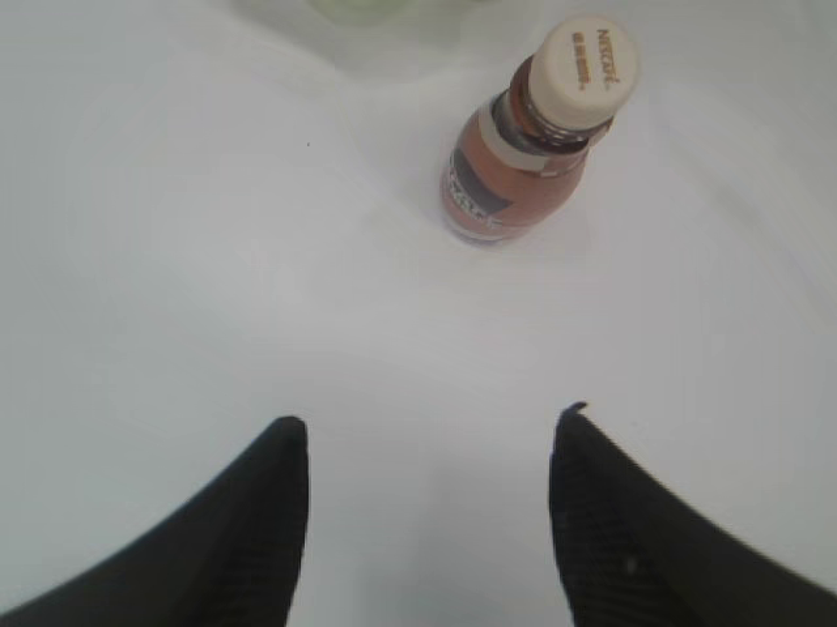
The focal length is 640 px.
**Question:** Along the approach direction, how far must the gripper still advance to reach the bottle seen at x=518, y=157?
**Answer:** About 14.6 cm.

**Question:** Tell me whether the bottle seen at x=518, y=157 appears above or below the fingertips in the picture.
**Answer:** Above.

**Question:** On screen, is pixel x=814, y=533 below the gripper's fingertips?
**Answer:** Yes.

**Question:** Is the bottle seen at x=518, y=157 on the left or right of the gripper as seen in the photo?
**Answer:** Right.

